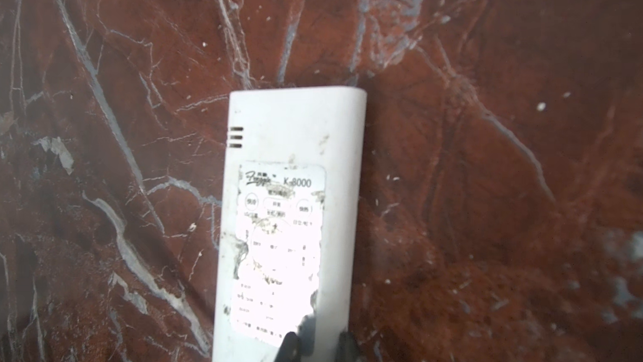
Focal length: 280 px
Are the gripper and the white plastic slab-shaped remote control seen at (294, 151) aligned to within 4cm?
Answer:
No
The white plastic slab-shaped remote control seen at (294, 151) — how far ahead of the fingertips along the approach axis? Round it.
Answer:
About 1in
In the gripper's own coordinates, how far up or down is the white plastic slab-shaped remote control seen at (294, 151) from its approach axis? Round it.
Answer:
Up by 2in
